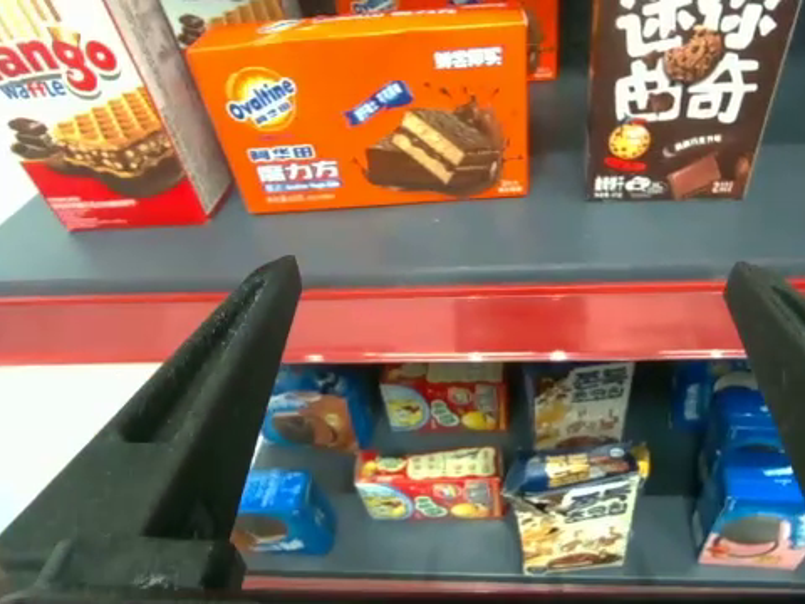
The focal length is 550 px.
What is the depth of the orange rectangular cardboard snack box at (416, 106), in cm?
30.2
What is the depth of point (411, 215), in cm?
33.1
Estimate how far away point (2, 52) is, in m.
0.278
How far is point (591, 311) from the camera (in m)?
0.281
